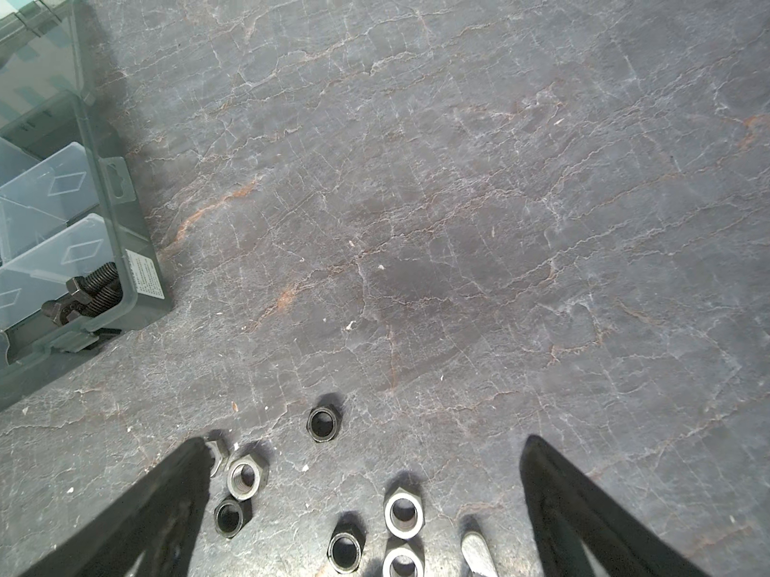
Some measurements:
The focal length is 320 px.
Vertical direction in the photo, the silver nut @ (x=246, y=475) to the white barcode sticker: up.
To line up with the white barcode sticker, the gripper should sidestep left.
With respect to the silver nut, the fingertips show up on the right side of the frame.
